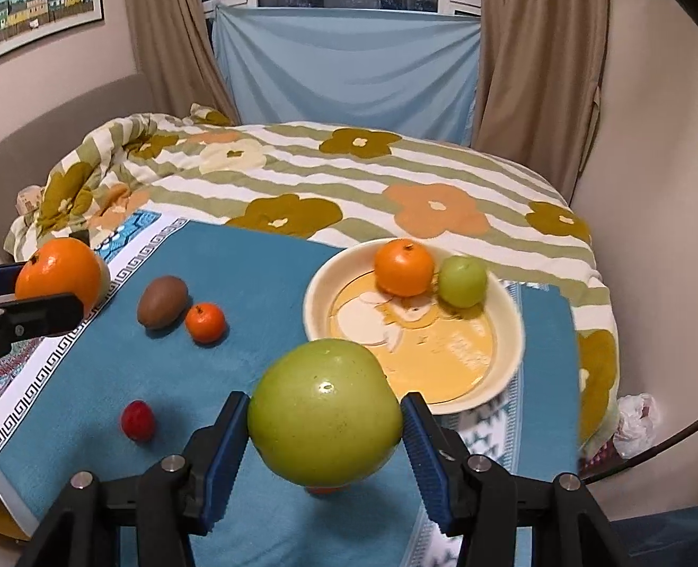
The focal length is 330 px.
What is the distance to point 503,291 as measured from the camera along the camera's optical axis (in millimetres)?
300

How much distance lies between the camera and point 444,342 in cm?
28.9

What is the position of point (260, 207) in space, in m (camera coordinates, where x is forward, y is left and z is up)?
(0.813, 0.227, 0.201)

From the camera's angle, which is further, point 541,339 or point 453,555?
point 541,339

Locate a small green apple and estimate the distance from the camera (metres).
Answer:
(464, 281), 0.292 metres

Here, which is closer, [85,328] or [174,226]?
[85,328]

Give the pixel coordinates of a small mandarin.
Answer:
(205, 322)

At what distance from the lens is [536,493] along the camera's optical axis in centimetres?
6.1

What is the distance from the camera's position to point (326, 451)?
0.286ft

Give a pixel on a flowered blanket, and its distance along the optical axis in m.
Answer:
(376, 178), 0.919 m

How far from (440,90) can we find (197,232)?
134.4 centimetres

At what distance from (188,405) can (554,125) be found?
1.552 m

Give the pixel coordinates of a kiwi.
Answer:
(162, 302)

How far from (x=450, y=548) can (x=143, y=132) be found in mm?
1597

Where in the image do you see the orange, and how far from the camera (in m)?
(58, 273), 0.109 m

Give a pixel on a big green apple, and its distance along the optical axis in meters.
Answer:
[326,419], 0.089 meters

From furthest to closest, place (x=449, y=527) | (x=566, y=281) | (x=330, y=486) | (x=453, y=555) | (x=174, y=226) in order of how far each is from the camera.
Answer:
(x=566, y=281), (x=174, y=226), (x=453, y=555), (x=330, y=486), (x=449, y=527)

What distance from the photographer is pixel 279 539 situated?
0.166 m

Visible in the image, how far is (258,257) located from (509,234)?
652mm

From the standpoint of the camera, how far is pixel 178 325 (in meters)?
0.297

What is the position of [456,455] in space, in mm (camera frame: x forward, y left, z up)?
(76, -30, -46)

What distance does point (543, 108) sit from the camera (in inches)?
41.83

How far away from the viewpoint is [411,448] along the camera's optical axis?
3.69 inches
